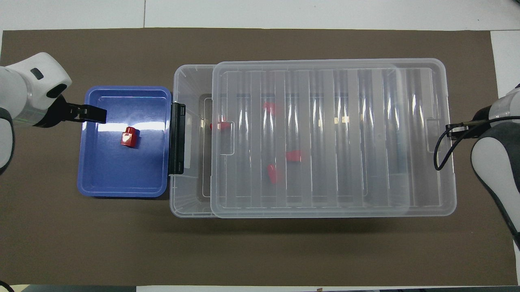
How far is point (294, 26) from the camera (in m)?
0.901
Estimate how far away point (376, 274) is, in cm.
81.4
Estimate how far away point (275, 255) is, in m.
0.818
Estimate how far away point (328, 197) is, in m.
0.661
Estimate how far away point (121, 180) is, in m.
0.842
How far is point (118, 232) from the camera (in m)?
0.819
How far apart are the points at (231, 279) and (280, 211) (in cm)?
31.3
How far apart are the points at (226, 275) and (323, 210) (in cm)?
37.0
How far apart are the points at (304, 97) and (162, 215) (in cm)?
54.1
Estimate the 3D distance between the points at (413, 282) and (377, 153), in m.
0.436
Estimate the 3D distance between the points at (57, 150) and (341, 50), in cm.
94.0
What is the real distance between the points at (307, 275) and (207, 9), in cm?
88.8
